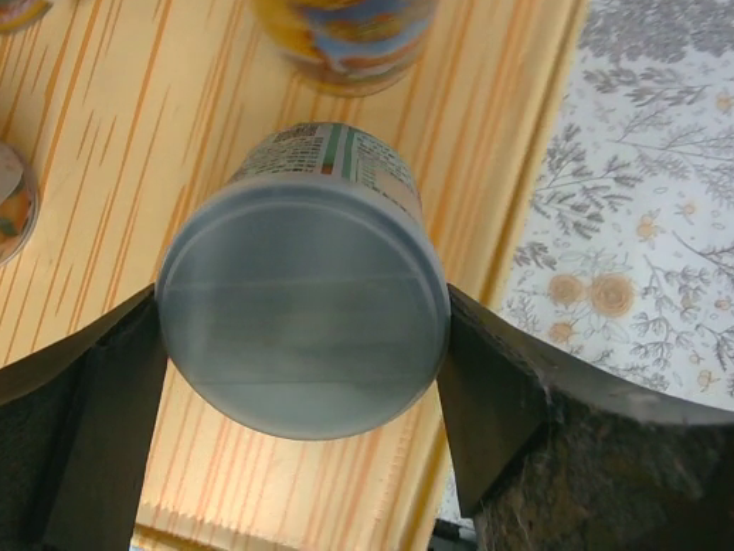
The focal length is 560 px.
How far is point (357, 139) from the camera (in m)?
0.152
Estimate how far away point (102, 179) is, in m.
0.240
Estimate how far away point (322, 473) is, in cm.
22.3
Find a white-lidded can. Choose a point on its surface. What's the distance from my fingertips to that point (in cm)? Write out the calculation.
Where the fingertips would meet: pixel (300, 286), depth ≈ 14.9 cm
White-lidded can: pixel (302, 295), depth ≈ 11.0 cm
Ahead = object depth − fingertip depth = 11.0 − 14.9 = -3.9 cm
Right of the fingertips ≈ 0.1 cm
Down from the fingertips ≈ -0.3 cm
Straight-line distance = √(ahead² + right² + down²) = √((-3.9)² + 0.1² + (-0.3)²) = 3.9 cm
